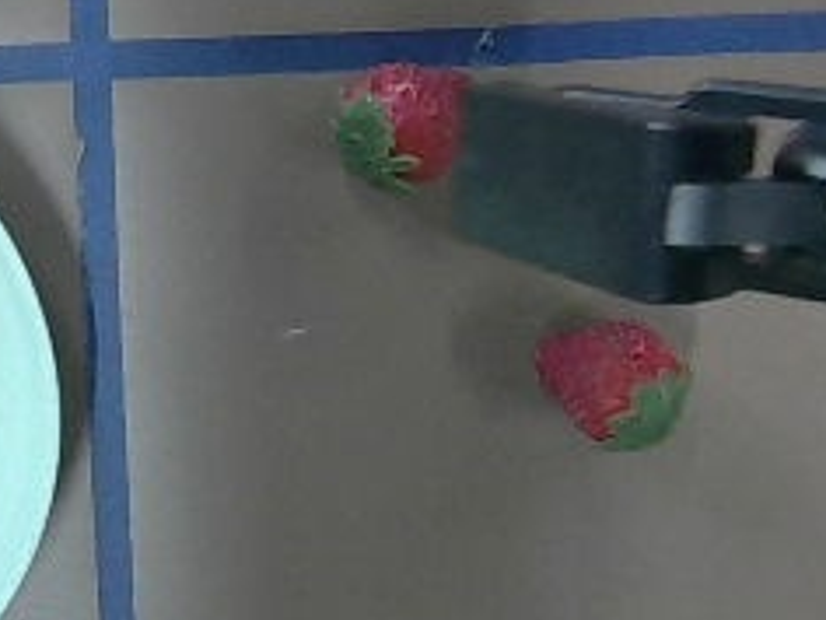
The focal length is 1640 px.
Is the strawberry at pixel <617, 376> narrower than 0.02 m or not? Answer yes or no.
no

Must the strawberry at pixel <617, 376> go left or right to be in the horizontal centre of the picture?
left

